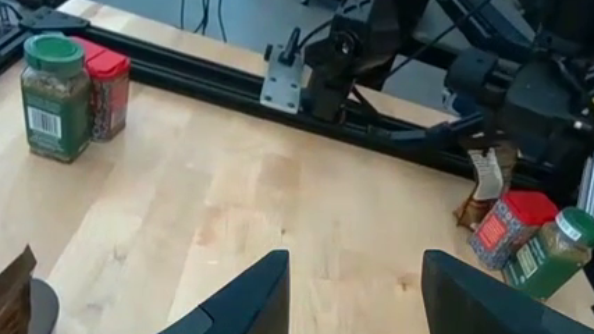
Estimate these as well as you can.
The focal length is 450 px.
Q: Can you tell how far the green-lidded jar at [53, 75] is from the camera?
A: 0.369 m.
